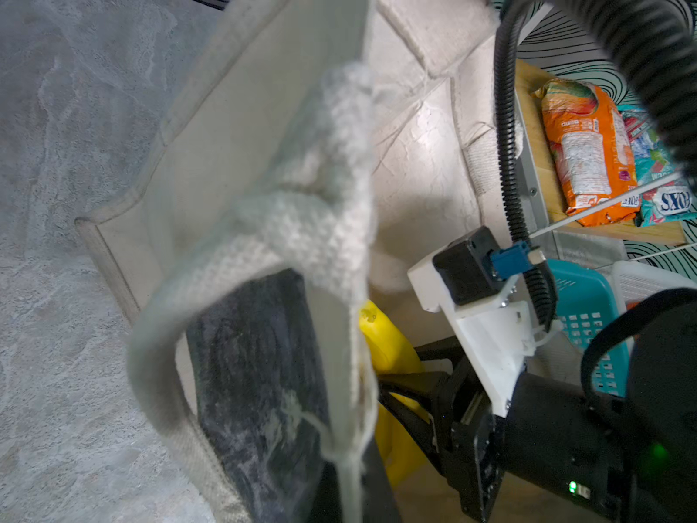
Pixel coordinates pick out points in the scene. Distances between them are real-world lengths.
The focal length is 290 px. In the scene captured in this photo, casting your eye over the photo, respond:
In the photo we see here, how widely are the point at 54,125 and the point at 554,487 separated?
47.8 centimetres

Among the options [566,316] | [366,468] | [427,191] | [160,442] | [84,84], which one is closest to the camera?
[366,468]

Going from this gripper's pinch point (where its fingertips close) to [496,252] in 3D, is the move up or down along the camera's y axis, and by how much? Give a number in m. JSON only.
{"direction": "up", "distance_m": 0.057}

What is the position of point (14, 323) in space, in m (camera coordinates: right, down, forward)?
(-0.271, 0.047, 0.237)

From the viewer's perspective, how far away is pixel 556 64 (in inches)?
22.67

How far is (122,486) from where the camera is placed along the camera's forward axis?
0.773 feet

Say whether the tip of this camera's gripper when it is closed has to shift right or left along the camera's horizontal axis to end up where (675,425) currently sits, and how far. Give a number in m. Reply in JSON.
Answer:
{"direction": "right", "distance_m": 0.101}

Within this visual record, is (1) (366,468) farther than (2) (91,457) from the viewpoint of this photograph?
No

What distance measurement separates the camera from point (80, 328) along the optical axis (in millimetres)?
252

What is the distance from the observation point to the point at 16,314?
238 mm

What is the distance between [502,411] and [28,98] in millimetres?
468

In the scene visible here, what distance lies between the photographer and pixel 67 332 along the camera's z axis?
24.7 centimetres

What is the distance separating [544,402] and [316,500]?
15.9 cm

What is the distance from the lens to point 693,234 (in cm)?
65.2

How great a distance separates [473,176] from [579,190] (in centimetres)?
16.1

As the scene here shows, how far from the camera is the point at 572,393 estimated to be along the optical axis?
159mm

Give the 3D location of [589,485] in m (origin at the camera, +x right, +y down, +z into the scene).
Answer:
(0.118, 0.103, 0.141)

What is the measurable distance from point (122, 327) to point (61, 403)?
0.065m

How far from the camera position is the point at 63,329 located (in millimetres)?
247

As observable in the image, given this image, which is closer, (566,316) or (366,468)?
(366,468)

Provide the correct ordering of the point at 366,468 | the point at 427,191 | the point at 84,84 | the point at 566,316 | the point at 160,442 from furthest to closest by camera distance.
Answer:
the point at 566,316 → the point at 84,84 → the point at 160,442 → the point at 427,191 → the point at 366,468

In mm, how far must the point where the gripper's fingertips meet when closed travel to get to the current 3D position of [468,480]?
124

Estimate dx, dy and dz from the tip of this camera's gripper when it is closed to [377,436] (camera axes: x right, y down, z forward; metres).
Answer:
(0.024, 0.080, 0.142)

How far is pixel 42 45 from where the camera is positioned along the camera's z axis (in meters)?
0.300

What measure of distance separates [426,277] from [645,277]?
529mm

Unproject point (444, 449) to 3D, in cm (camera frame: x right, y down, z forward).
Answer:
(5.8, 10.6, 17.5)

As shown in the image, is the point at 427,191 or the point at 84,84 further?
the point at 84,84
